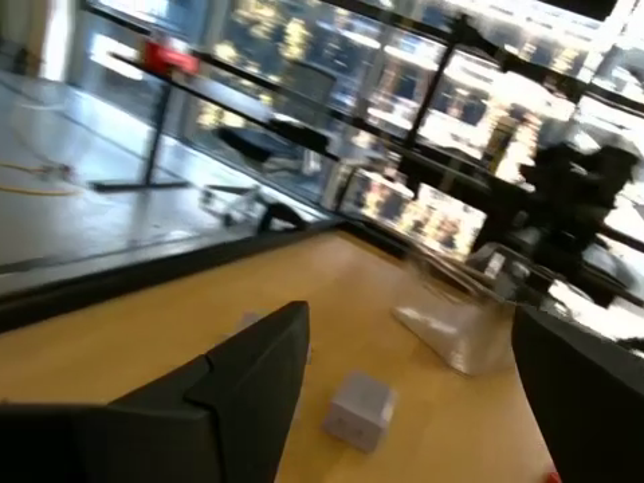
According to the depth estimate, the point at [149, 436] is 5cm from the camera.
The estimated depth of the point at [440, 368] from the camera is 49cm.
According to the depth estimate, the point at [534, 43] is 301cm from the camera.
